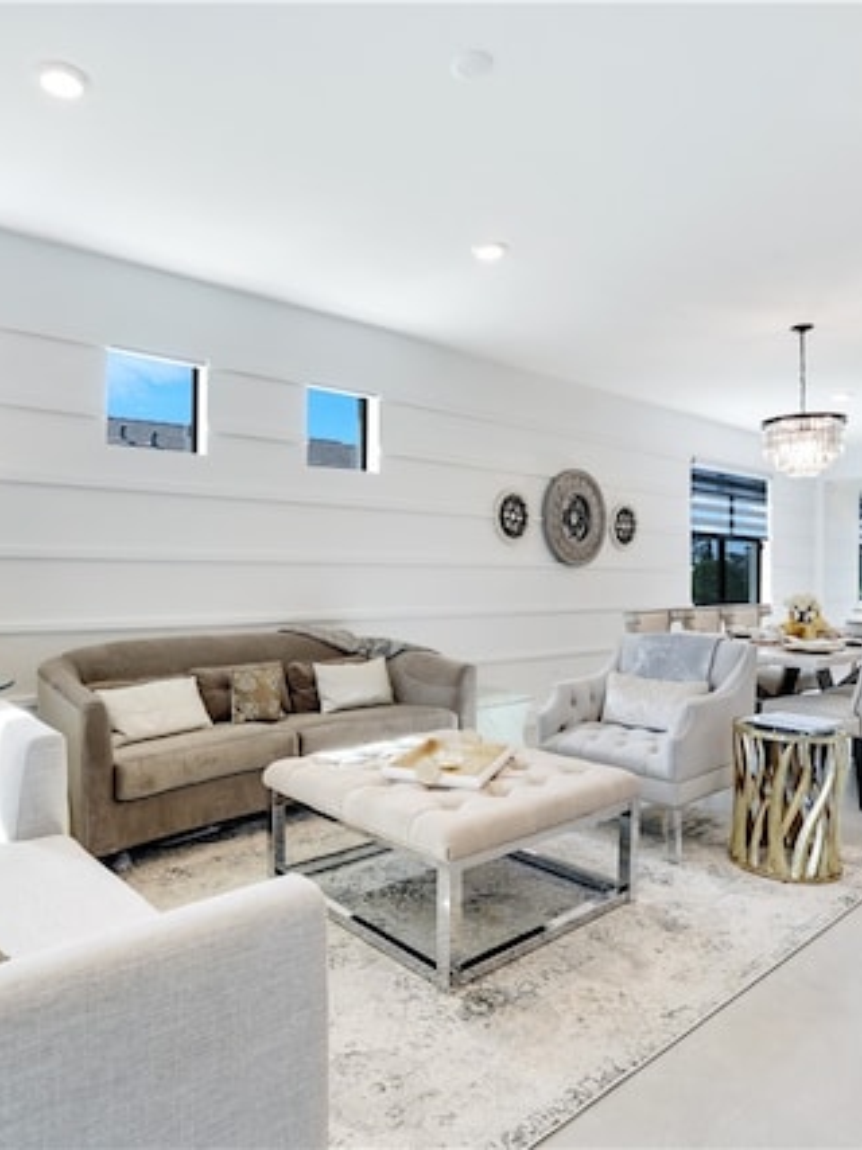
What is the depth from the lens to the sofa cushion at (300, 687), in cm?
419.5
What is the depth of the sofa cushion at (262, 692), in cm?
385.9
